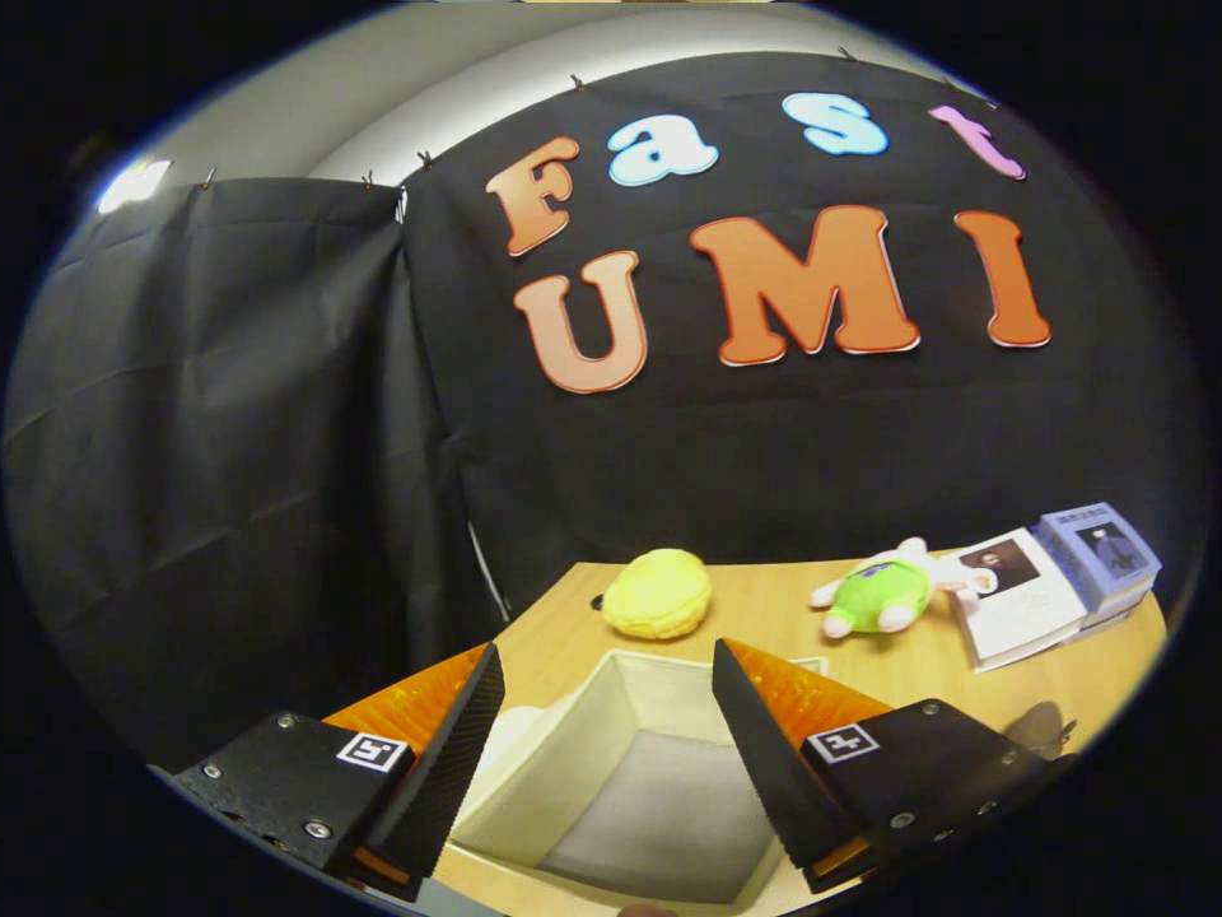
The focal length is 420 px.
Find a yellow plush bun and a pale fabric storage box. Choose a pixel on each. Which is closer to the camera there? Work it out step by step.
Yellow plush bun: pixel (656, 594), depth ≈ 52.4 cm
Pale fabric storage box: pixel (545, 777), depth ≈ 22.4 cm
Depths: 22.4 < 52.4
Closer: pale fabric storage box
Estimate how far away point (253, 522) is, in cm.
57.4
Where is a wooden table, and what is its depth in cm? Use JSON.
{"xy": [773, 611], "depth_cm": 54.2}
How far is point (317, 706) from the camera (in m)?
0.593
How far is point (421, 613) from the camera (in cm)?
86.2
